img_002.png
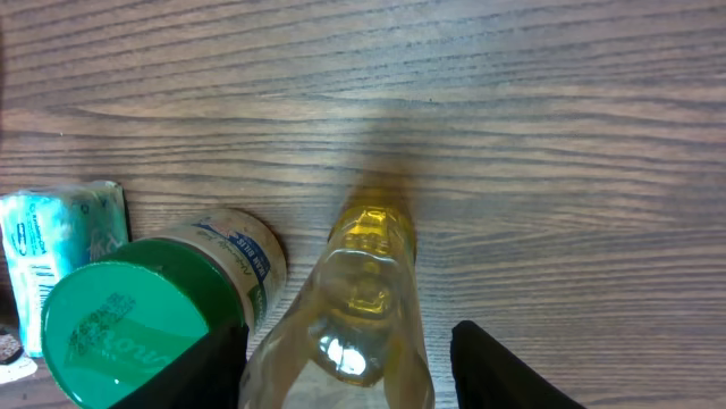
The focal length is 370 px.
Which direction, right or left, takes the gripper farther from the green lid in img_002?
right

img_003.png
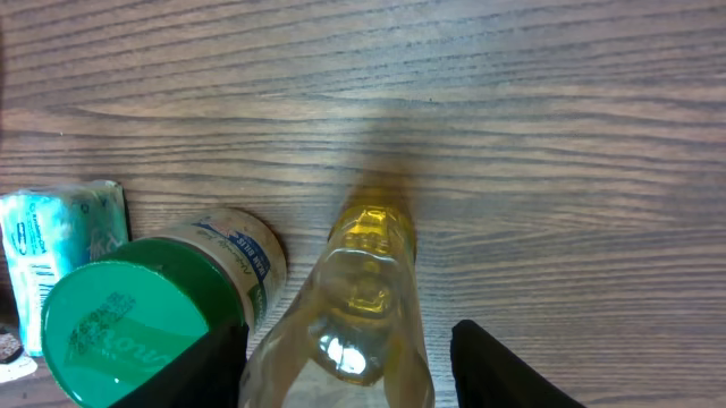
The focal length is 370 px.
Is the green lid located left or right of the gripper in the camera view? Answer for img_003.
left

